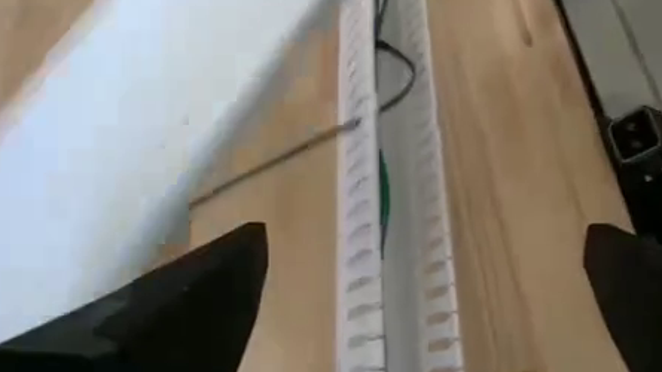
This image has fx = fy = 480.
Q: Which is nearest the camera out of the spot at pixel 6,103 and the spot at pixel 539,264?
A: the spot at pixel 6,103
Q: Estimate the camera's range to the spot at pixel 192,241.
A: about 27.5 centimetres
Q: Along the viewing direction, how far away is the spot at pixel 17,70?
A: about 27.0 centimetres
